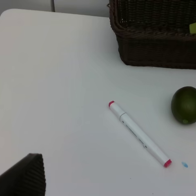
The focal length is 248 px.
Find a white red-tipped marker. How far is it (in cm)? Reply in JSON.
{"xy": [139, 134], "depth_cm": 44.1}
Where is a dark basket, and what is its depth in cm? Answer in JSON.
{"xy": [169, 53], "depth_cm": 51.7}
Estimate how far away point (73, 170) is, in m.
0.399
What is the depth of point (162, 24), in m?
0.663
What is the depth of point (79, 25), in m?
0.642
